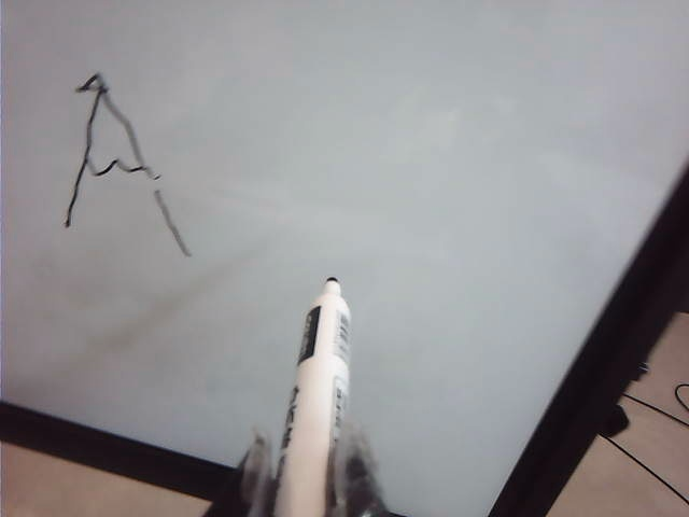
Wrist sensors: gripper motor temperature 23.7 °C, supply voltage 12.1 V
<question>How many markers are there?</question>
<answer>Just one.</answer>
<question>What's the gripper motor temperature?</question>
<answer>The gripper motor temperature is 23.7 °C.</answer>
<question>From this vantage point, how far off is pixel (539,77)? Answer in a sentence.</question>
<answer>As far as I can tell, pixel (539,77) is 27.4 cm from the camera.</answer>
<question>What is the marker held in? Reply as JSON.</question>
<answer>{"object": "marker", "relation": "in", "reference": "gripper"}</answer>
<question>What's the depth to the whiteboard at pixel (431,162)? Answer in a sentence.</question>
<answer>The z-distance from the camera to the whiteboard at pixel (431,162) is 30.3 cm.</answer>
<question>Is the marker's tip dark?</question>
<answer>Yes, it is.</answer>
